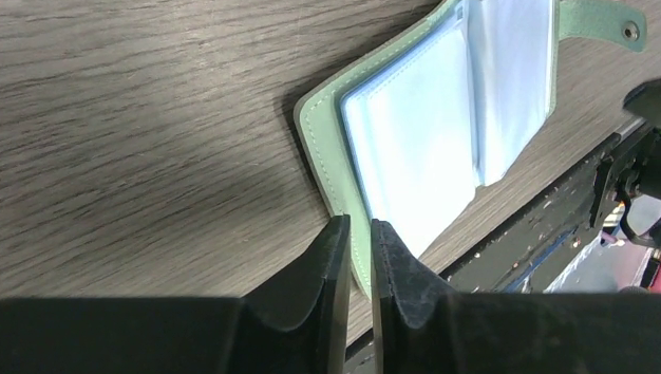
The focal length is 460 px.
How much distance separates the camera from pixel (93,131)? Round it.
0.10 meters.
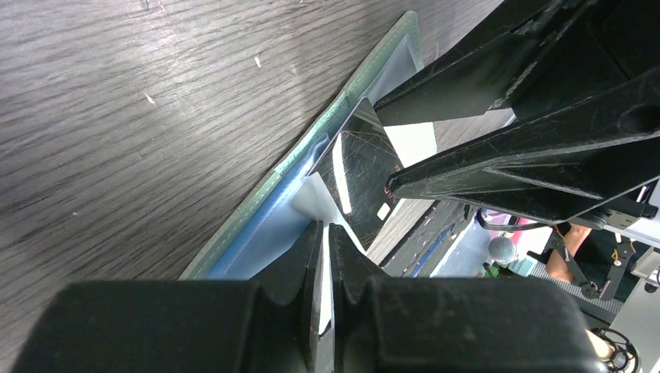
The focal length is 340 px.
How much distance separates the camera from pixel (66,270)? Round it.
0.08 meters.
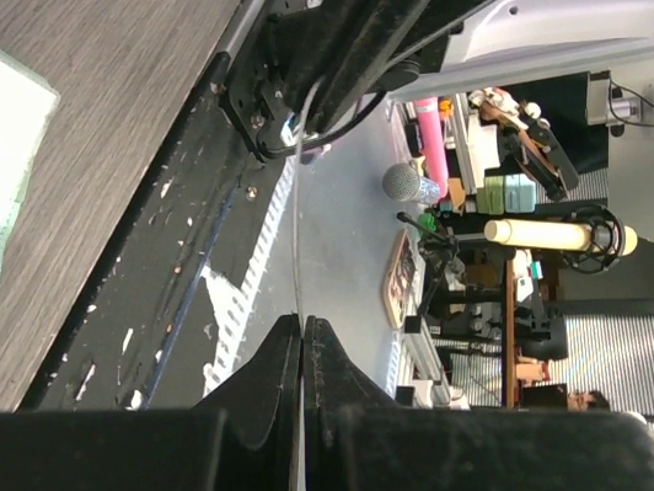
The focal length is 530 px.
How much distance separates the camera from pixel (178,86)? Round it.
0.33 meters.
